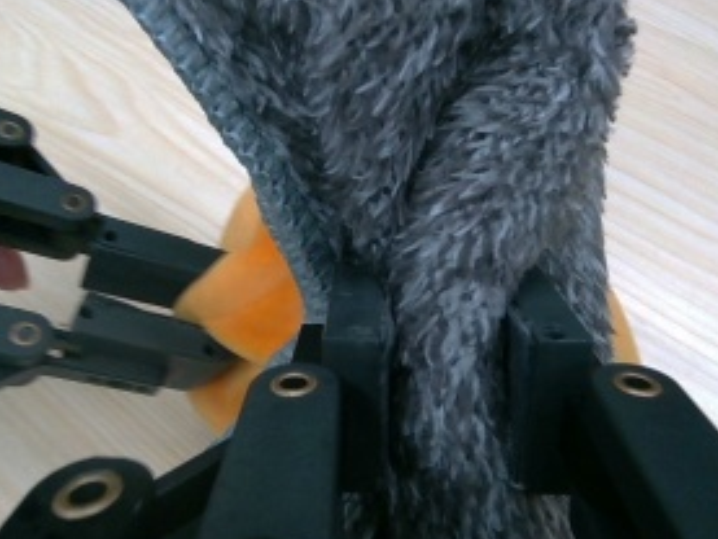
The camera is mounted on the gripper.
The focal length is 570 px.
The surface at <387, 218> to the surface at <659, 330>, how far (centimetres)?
approximately 18.4 cm

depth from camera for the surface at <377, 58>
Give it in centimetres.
approximately 8.2 cm

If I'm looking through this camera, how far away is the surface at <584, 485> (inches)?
approximately 2.8 in

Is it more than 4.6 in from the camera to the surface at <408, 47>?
nope

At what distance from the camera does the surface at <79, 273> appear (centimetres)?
approximately 24.7 cm

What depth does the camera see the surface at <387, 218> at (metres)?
approximately 0.089 m

